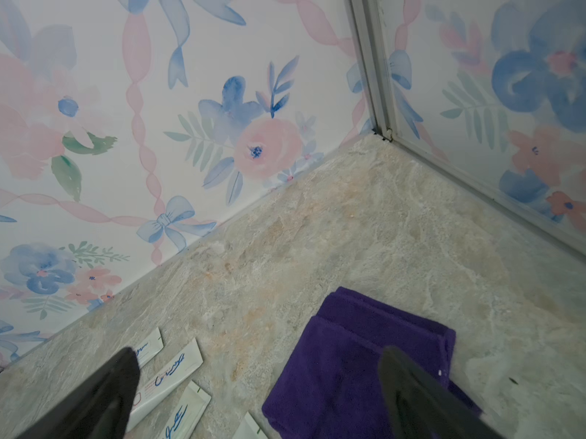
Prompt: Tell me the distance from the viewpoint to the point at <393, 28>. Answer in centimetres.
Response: Depth: 40.9 cm.

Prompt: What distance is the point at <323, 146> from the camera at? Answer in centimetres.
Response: The camera is 56.7 cm from the point at <323, 146>.

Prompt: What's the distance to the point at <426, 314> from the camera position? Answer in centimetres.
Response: About 29.9 cm.

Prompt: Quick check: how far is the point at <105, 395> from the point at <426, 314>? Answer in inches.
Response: Somewhere around 12.4 in.

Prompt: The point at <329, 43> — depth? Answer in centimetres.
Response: About 46.3 cm.

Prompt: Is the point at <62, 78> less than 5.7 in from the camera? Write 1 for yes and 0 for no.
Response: 0

